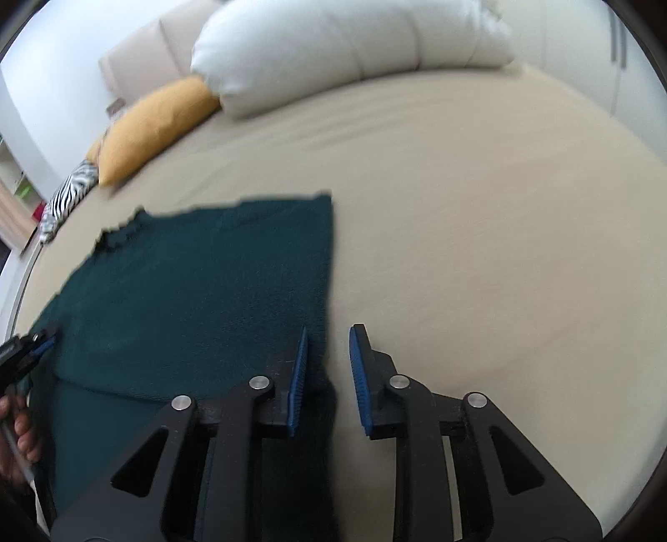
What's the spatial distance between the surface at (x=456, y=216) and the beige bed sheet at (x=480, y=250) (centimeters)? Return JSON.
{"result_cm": 2.9}

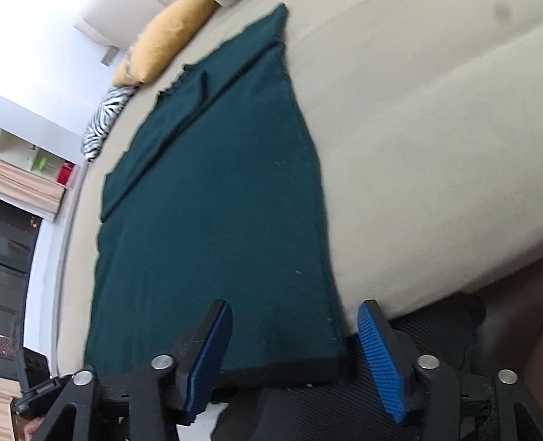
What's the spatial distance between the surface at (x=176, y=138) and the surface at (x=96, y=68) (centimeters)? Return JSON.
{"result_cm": 233.2}

